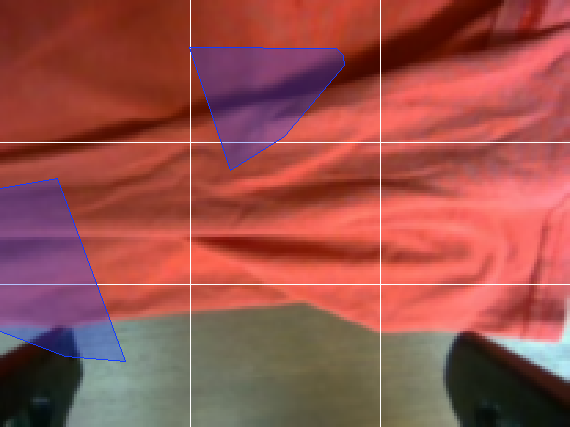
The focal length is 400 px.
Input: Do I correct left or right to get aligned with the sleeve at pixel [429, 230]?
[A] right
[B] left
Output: [A] right
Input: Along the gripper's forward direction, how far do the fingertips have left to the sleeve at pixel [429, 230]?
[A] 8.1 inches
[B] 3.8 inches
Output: [B] 3.8 inches
